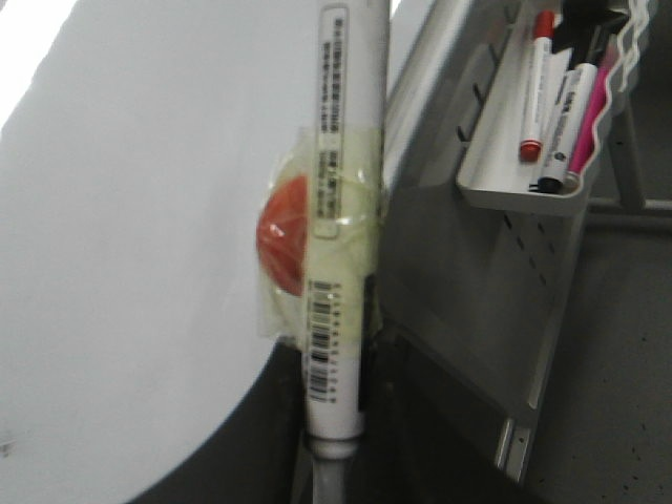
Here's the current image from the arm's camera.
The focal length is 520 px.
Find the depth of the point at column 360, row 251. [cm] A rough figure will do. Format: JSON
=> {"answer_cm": 9}
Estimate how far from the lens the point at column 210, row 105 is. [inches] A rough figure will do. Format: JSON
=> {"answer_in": 8}
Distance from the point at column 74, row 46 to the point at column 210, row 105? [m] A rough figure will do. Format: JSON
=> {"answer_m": 0.06}
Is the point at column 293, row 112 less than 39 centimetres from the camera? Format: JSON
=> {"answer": true}
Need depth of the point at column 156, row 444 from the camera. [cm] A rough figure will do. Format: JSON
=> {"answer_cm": 18}
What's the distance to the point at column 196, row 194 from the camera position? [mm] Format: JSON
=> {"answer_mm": 203}
